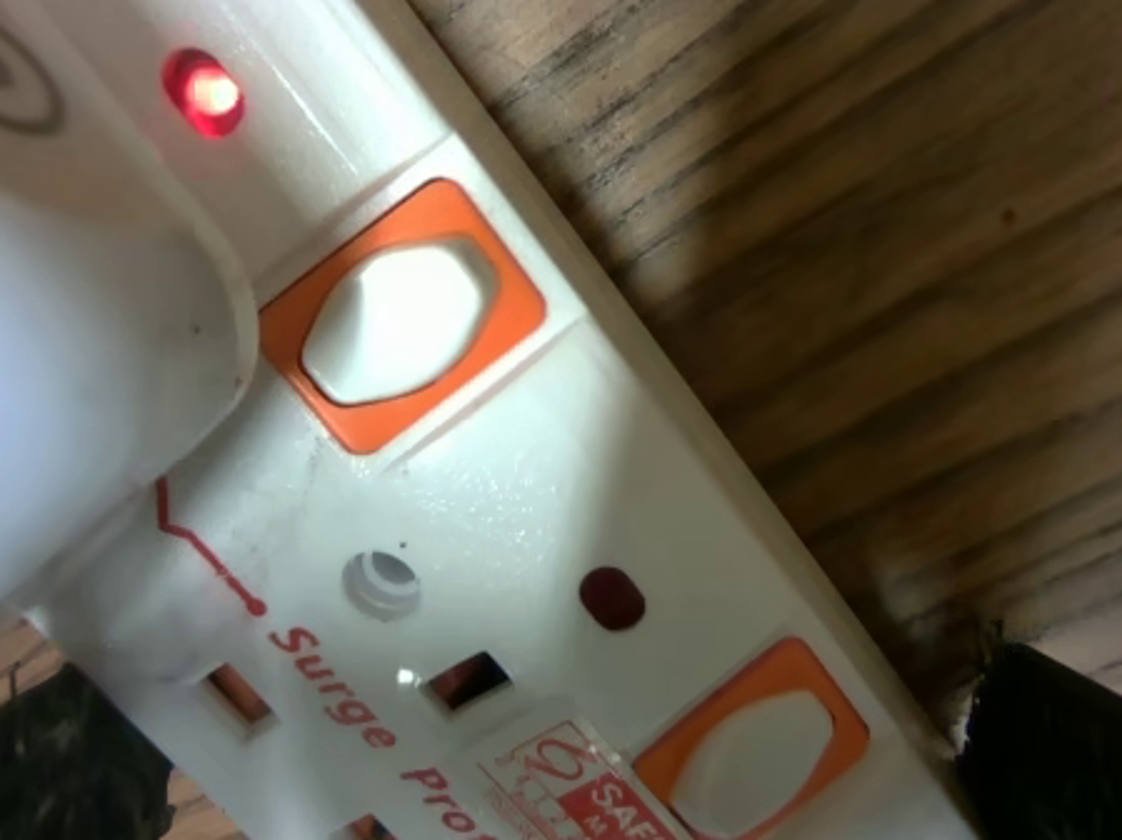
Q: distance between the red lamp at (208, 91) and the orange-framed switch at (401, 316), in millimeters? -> About 23mm apart.
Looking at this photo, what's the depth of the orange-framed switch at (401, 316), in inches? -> It's roughly 3in from the lens.
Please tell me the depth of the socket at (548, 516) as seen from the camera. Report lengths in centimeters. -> It's roughly 7cm from the lens.
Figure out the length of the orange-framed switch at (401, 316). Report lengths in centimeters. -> About 2cm.
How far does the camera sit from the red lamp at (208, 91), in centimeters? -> I'd say 6cm.
